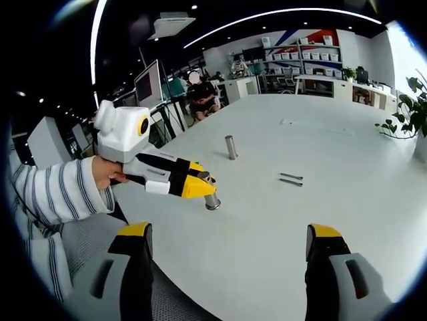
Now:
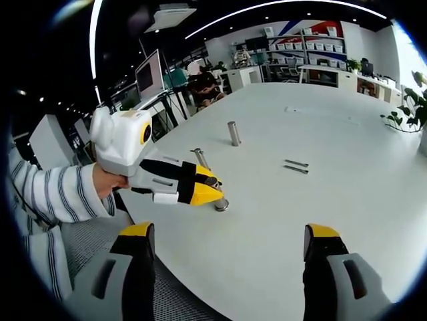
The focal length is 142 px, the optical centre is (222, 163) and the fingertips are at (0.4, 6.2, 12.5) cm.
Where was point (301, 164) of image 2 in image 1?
[296, 177]
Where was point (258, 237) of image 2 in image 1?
[255, 243]
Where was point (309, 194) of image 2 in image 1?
[304, 205]
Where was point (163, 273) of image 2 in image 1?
[160, 277]
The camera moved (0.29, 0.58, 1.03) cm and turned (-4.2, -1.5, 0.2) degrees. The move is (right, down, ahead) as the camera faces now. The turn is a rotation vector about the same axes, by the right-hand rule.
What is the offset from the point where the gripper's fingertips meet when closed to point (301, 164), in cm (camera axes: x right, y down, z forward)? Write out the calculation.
Match in image 1: (296, 177)
Lens distortion: too large to triangulate
Depth by eye: about 26.0 cm
Right of the camera: about 16.2 cm
Down from the camera: about 0.1 cm
Offset = (right, down, depth) - fingertips = (16.2, 0.1, 26.0) - (0.4, 6.2, 12.5) = (15.8, -6.1, 13.5) cm
Between the fingers? no
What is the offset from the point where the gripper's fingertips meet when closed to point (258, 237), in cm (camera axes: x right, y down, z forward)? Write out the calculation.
Match in image 1: (255, 243)
Lens distortion: too large to triangulate
Depth by eye: about 18.1 cm
Right of the camera: about 5.2 cm
Down from the camera: about 10.6 cm
Offset = (right, down, depth) - fingertips = (5.2, 10.6, 18.1) - (0.4, 6.2, 12.5) = (4.8, 4.4, 5.6) cm
Between the fingers? no
